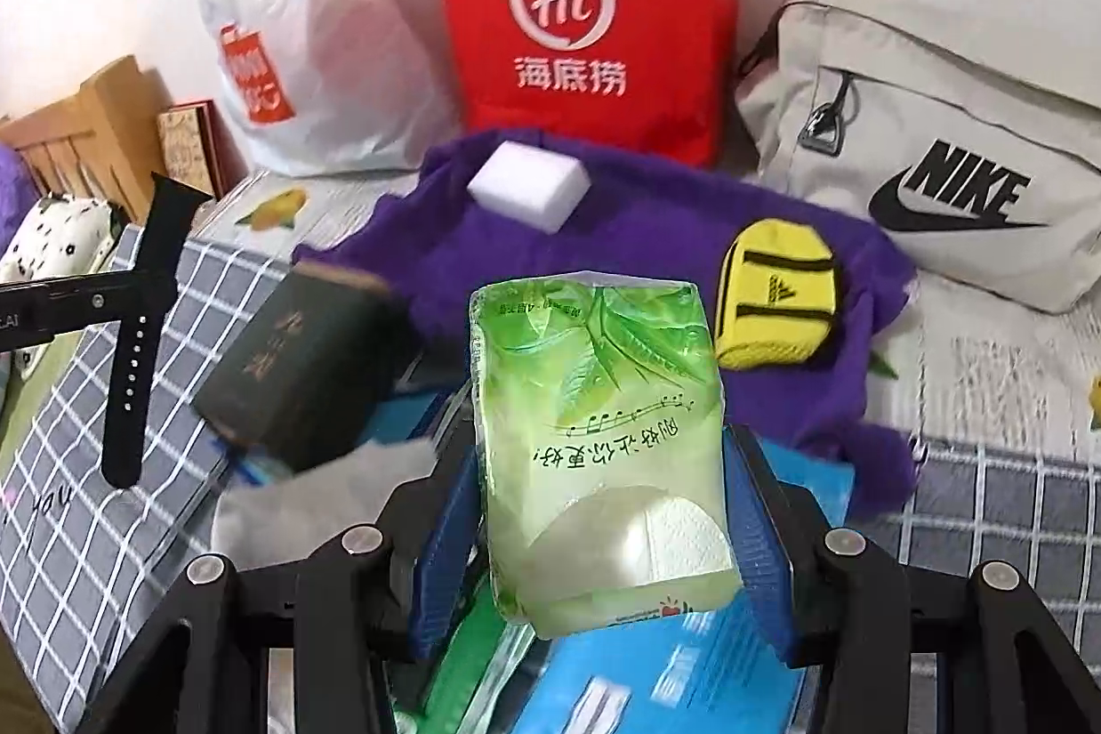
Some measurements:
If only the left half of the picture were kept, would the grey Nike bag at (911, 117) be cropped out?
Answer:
yes
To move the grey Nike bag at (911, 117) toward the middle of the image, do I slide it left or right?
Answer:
left
